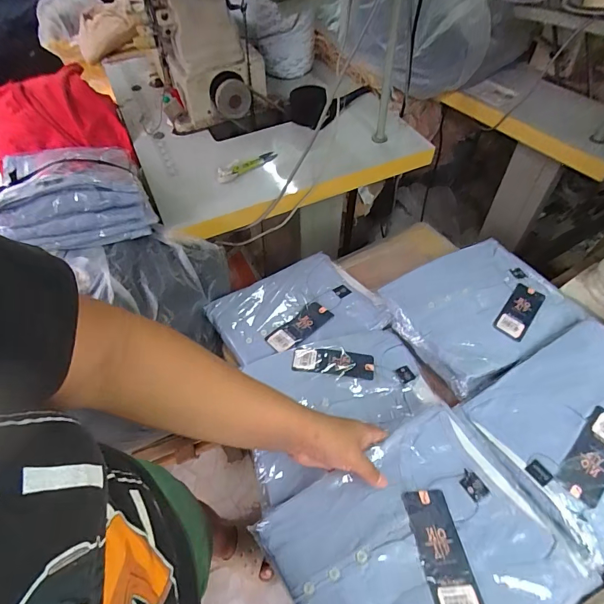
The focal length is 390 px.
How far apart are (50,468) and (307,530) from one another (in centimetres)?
28.1

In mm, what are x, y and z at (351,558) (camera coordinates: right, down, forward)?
(47, 244, 363)

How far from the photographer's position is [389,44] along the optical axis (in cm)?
69.9

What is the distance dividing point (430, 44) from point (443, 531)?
2.889ft

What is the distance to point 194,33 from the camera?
2.280ft

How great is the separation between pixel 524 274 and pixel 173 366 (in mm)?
605

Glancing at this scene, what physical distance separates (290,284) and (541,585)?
0.508 m

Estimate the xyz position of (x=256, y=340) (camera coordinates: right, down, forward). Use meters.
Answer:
(-0.073, 0.062, 0.610)

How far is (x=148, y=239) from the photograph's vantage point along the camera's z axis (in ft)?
2.083

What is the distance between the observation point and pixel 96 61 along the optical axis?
1093 millimetres

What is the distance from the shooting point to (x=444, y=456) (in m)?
0.442

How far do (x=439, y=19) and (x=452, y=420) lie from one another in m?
0.804

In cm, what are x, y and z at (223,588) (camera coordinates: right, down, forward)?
(-19.2, 70.0, 93.0)

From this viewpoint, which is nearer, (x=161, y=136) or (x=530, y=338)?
(x=530, y=338)

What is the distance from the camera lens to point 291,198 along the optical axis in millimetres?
699

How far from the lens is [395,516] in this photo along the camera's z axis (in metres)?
0.394

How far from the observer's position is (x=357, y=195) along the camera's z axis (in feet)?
4.158

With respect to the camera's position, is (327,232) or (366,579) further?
(327,232)

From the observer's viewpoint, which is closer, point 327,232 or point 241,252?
point 327,232

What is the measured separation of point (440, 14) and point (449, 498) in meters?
0.892

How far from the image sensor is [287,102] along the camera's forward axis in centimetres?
82.7

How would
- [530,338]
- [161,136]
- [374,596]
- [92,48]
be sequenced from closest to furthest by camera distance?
[374,596] → [530,338] → [161,136] → [92,48]

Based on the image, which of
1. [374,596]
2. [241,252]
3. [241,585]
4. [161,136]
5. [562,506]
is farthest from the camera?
[241,252]
